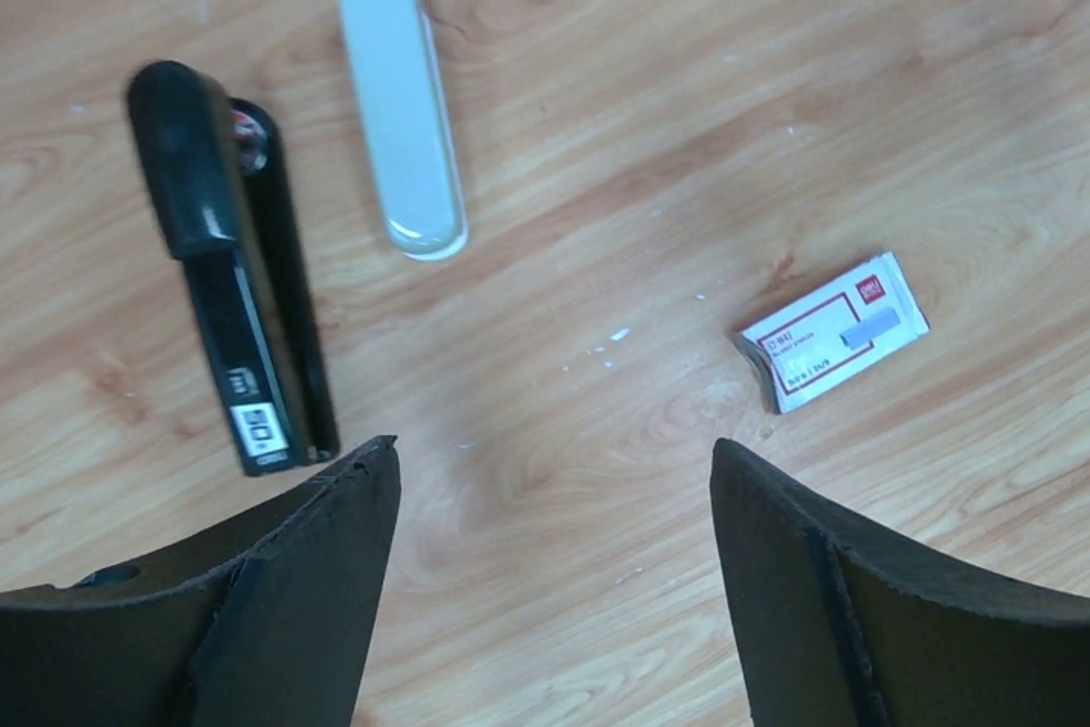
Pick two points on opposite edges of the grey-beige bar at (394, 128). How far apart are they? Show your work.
True size ≈ 3.0 cm
Edges: (365, 134), (447, 119)
Apparent size = √((447 − 365)² + (134 − 119)²) = 83 px
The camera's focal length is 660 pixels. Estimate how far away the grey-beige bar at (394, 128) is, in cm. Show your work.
Distance = focal length × true size ÷ apparent size = 660 × 3.0 ÷ 83 = 23.9 cm
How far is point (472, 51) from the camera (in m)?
0.277
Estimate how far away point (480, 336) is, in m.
0.277
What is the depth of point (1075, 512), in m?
0.290
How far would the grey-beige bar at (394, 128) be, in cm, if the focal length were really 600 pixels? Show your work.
Distance = focal length × true size ÷ apparent size = 600 × 3.0 ÷ 83 = 21.7 cm
